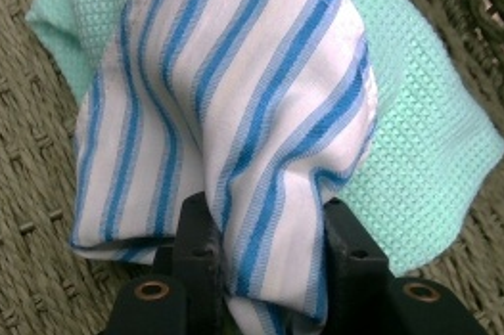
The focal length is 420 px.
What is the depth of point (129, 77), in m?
0.099
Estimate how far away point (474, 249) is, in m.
0.157
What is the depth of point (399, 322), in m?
0.065
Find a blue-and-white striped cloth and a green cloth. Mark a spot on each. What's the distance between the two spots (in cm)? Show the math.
Blue-and-white striped cloth: pixel (229, 108), depth ≈ 8.3 cm
Green cloth: pixel (439, 146), depth ≈ 10.3 cm
Difference across the image ≈ 5.3 cm
Depth difference = 10.3 − 8.3 = 2.0 cm
Straight-line distance = √(difference across the image² + depth difference²) = √(5.3² + 2.0²) = 5.7 cm
